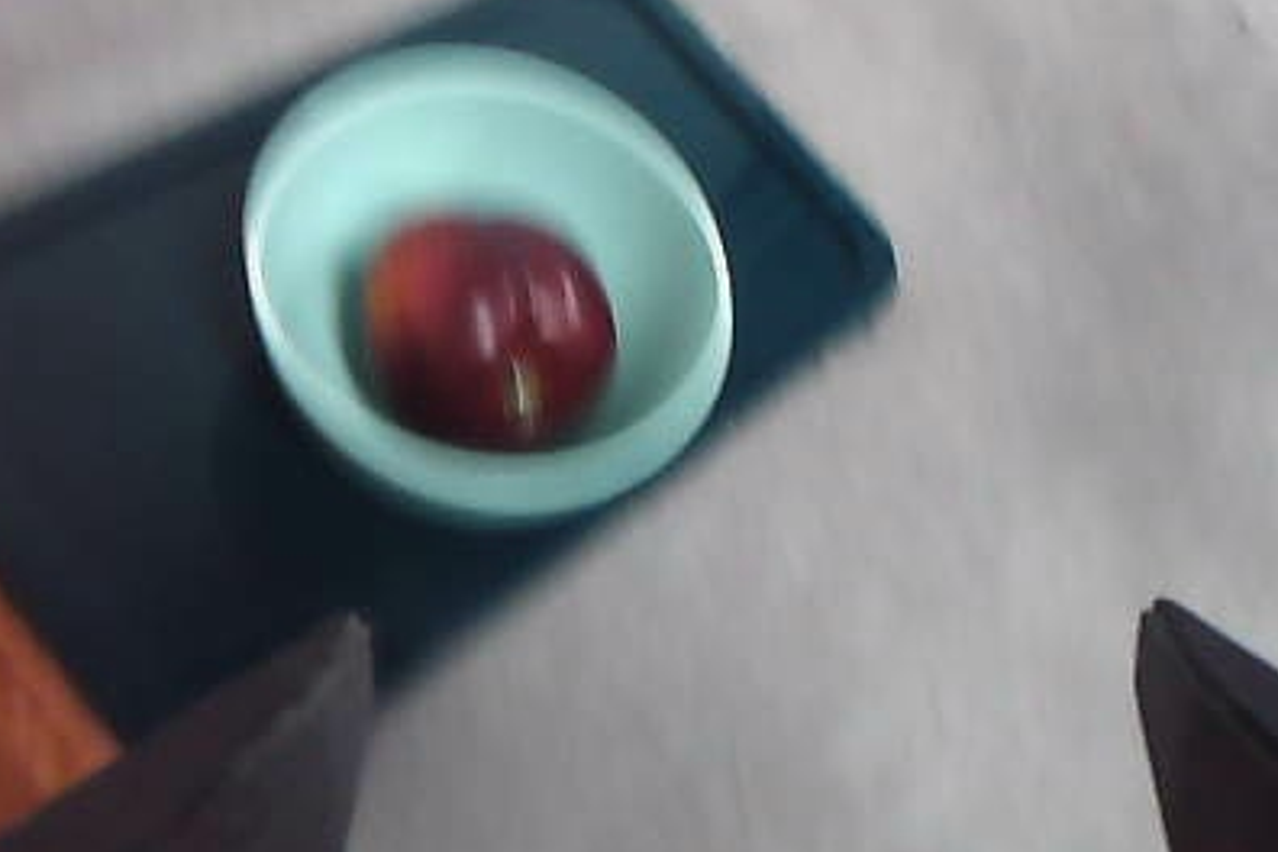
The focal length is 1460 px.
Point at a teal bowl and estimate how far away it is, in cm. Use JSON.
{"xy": [430, 127], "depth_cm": 40.5}
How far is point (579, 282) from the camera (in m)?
0.384
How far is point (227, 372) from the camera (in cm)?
39.1
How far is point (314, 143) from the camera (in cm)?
37.6
